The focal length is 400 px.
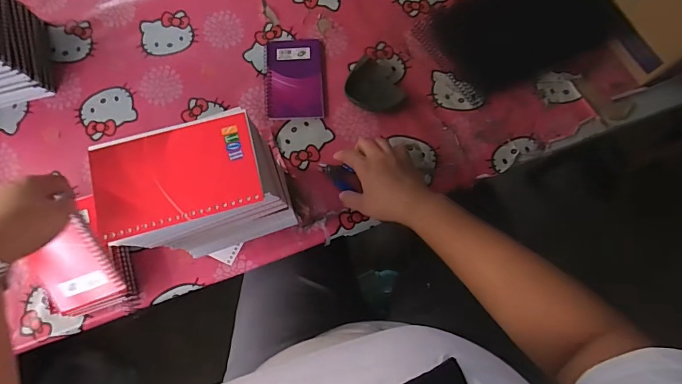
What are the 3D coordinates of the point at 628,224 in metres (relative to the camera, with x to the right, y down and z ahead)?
(0.787, 0.090, 1.087)

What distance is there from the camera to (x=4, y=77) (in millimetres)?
528

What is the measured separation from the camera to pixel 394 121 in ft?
1.899

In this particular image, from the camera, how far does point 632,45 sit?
557 mm

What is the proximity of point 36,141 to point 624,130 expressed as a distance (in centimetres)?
130.2

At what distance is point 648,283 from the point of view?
1.077 meters

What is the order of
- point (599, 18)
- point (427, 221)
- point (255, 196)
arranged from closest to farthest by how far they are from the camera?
point (255, 196) < point (427, 221) < point (599, 18)

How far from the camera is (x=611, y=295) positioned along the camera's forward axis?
1206 mm

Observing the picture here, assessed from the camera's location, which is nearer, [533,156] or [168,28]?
[533,156]

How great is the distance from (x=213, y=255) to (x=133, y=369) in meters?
0.856

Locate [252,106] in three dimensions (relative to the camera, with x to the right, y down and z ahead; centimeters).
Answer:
(-12.9, -12.5, 58.2)

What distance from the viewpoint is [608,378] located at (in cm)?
25.4

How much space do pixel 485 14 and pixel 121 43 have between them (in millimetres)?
558

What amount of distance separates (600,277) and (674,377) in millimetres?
1161

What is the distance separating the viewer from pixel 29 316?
20.34 inches

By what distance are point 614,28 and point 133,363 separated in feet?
4.443

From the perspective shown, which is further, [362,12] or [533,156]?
[362,12]

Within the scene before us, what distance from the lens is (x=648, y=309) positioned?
3.568 ft

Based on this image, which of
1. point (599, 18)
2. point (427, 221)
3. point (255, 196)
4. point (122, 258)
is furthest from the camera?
point (599, 18)

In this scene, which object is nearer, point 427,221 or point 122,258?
point 427,221

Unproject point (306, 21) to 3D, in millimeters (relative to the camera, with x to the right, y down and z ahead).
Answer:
(-53, -266, 620)

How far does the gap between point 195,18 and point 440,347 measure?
594 mm

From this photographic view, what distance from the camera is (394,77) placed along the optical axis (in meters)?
0.595
